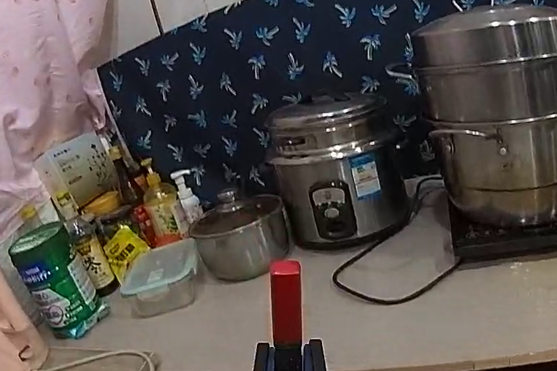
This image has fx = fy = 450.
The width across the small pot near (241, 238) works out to 174mm.
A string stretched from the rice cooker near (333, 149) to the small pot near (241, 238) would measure 230mm.
